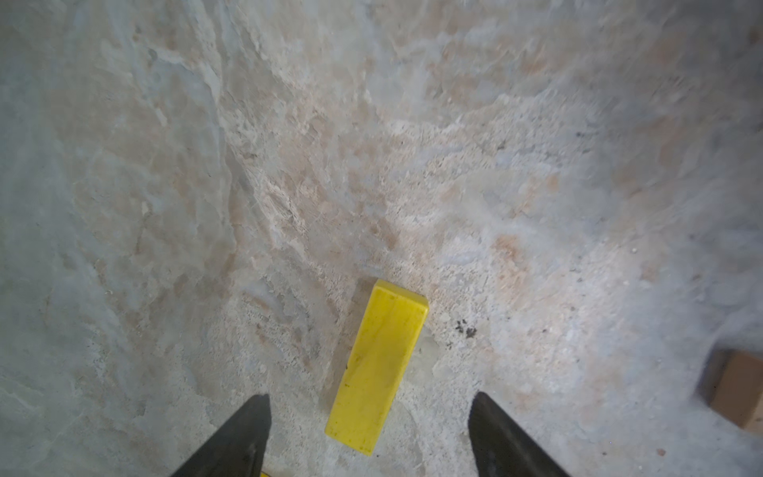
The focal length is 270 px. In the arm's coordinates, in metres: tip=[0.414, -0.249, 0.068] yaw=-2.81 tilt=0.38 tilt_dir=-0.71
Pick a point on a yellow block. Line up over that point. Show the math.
Yellow block: at (398, 309)
Going straight down, the gripper lands at: (385, 350)
Offset right in the picture ≈ 0.006 m
Offset up in the picture ≈ 0.020 m
Picture right, in the arm's axes = (cos(yaw), sin(yaw)) = (cos(-2.81), sin(-2.81)) = (-0.946, -0.326)
Picture up, in the arm's axes = (-sin(yaw), cos(yaw)) = (0.326, -0.946)
Move = offset right * picture right + offset up * picture up = 0.006 * (-0.946, -0.326) + 0.020 * (0.326, -0.946) = (0.001, -0.021) m
Target = tip + move = (0.414, -0.249) + (0.001, -0.021) = (0.415, -0.270) m
Length of the move = sqrt(0.001^2 + (-0.021)^2) = 0.021 m
Lined up already (within 0.02 m)? 0.021 >= 0.02, so no
